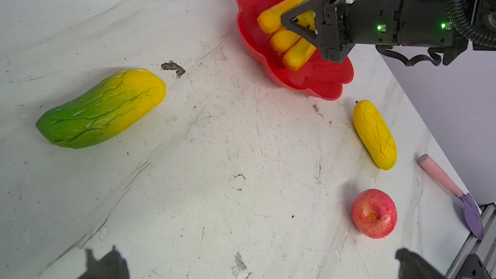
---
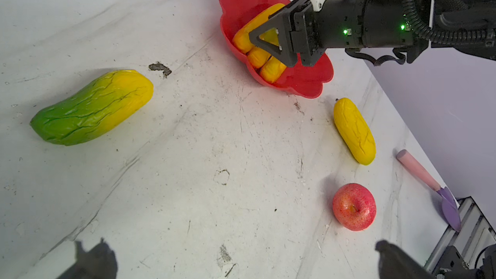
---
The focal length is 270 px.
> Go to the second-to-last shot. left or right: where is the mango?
left
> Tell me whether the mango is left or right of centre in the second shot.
left
